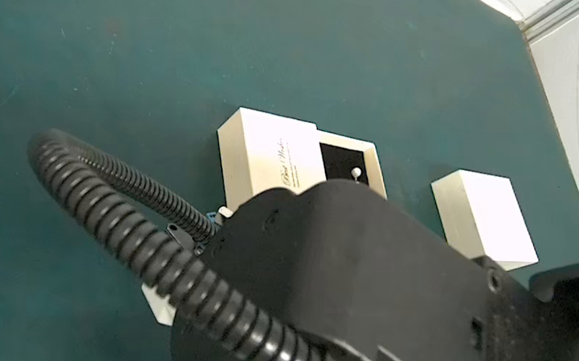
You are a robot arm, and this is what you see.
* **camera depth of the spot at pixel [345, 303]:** 107mm.
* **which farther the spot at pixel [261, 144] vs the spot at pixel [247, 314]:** The spot at pixel [261, 144].
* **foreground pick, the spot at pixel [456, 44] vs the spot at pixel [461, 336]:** The spot at pixel [461, 336].
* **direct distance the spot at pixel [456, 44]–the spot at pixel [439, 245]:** 605mm.
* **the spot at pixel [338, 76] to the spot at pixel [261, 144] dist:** 176mm.
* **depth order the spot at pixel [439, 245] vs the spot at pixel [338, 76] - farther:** The spot at pixel [338, 76].
